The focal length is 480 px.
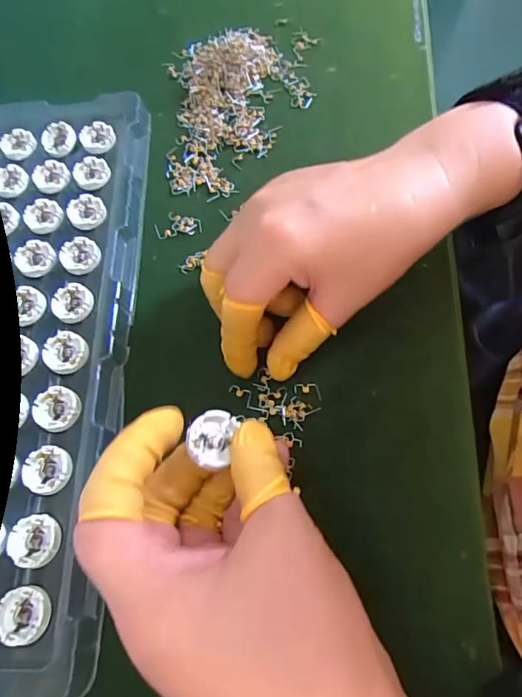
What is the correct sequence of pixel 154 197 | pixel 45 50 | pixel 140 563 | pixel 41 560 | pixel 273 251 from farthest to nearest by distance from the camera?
pixel 45 50
pixel 154 197
pixel 41 560
pixel 273 251
pixel 140 563

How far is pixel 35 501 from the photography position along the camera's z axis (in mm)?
231

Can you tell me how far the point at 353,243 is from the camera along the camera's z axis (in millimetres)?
198

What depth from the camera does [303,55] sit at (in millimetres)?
351

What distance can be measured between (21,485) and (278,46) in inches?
13.46

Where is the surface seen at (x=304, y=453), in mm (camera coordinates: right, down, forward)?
(22, 51, 235)

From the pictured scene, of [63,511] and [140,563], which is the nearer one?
[140,563]

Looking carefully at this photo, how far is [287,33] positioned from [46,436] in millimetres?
337

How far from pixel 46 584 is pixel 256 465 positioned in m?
0.123

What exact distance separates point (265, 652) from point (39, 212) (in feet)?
0.912

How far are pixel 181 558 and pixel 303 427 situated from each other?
0.105 metres

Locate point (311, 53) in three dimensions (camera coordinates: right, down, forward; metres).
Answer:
(0.037, -0.215, 0.350)

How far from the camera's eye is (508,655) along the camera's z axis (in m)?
0.275

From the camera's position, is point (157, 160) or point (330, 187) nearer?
point (330, 187)

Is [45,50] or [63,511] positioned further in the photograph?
[45,50]

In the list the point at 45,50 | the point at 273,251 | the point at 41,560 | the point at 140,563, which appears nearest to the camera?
the point at 140,563

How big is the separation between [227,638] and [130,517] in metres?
0.048

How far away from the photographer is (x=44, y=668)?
0.198 meters

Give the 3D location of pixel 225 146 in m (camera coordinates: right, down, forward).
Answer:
(-0.024, -0.135, 0.321)

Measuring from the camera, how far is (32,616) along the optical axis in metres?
0.211

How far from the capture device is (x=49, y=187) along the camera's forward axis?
1.022 ft

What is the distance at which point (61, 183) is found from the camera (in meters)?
0.312

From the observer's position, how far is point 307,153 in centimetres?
31.8
